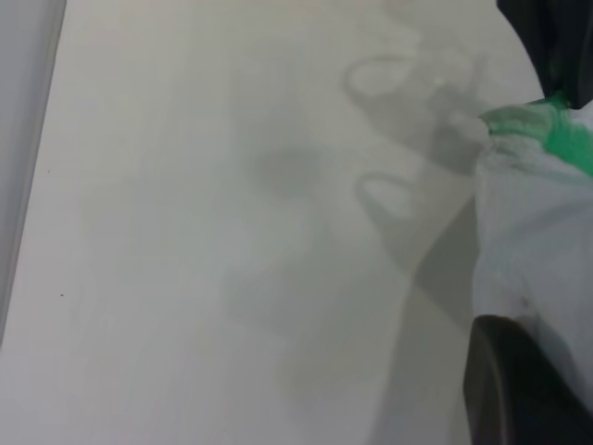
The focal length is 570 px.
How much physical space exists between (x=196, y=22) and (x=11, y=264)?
0.167 metres

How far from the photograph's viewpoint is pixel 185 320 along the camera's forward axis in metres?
0.278

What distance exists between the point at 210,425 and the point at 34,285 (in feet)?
0.387

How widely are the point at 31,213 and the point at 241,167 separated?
115 millimetres

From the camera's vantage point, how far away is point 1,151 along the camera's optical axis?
31.1 cm

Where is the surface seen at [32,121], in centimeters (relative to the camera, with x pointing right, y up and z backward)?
(-15.0, 6.0, -31.9)

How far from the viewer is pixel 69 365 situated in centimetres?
27.6

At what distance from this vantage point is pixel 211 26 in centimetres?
32.5

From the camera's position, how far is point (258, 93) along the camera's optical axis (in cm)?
30.8

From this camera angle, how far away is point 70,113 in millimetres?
320

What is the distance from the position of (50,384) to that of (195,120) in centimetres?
15.1

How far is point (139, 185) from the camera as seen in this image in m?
0.303

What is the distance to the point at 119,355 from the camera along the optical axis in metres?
0.275

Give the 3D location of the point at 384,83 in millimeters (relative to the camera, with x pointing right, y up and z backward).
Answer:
(43, 76, -299)

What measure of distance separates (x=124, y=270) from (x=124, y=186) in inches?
1.81

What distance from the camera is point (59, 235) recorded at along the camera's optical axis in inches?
11.78

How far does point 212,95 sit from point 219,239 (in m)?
0.083

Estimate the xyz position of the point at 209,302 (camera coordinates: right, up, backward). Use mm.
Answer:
(-46, -36, -279)
